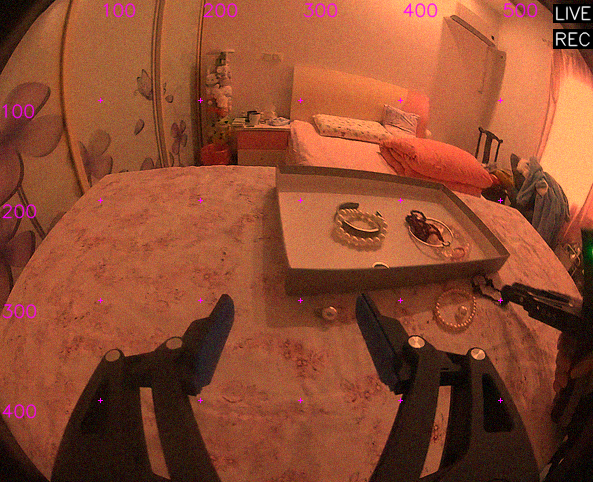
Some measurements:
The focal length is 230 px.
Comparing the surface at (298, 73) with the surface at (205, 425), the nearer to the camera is the surface at (205, 425).
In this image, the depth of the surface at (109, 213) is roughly 26 centimeters.
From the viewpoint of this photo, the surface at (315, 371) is 15 centimeters away.
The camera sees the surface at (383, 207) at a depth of 33 centimeters.
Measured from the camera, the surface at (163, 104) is 108 centimeters away.
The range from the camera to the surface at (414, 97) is 181 centimeters.
